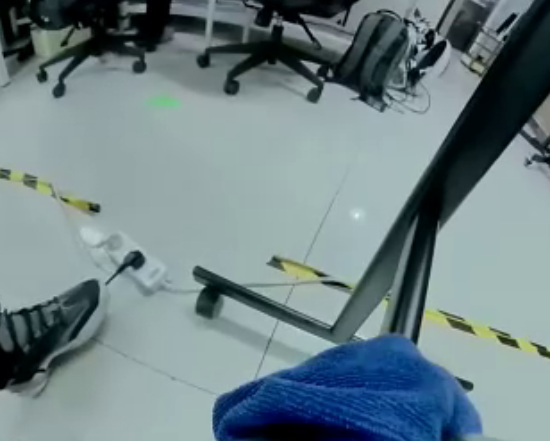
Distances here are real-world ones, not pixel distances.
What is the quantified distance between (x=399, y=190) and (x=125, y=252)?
2.535ft

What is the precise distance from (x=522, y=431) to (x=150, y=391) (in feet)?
2.58

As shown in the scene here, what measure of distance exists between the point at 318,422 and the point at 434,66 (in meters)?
1.90

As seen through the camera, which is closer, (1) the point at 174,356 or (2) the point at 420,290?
(2) the point at 420,290

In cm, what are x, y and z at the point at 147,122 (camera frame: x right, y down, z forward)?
(-44.2, -34.3, 97.2)

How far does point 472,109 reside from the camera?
140 millimetres

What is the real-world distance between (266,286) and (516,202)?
1201 millimetres

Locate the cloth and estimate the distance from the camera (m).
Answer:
(347, 406), 0.063 m

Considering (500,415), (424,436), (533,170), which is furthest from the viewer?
(533,170)

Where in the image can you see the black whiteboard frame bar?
[525,49]

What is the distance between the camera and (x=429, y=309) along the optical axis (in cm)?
53.3

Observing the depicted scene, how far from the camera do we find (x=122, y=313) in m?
0.50

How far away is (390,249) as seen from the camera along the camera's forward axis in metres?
0.24

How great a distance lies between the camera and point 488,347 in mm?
461

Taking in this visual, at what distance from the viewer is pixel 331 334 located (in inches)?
15.89

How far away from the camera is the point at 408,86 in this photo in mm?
1525

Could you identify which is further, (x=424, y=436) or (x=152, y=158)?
(x=152, y=158)

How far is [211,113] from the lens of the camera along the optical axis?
103.1 cm

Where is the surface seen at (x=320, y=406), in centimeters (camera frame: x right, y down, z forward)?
(1.0, 5.3, 6.6)
